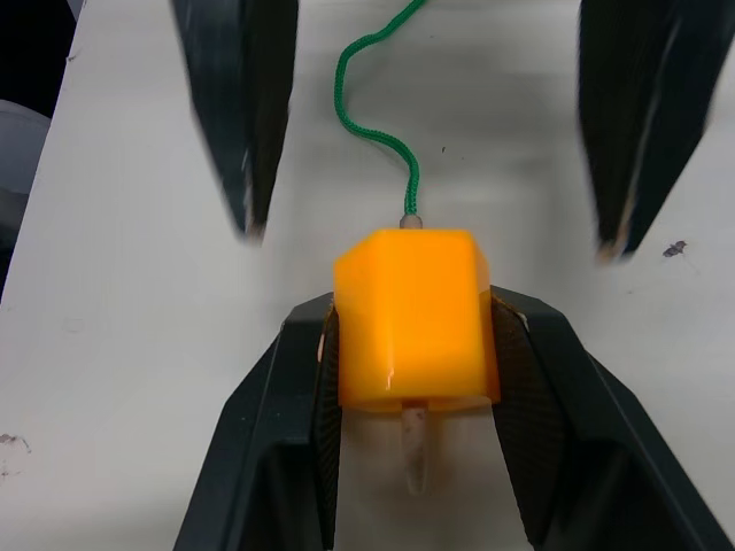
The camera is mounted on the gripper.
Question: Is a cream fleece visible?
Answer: no

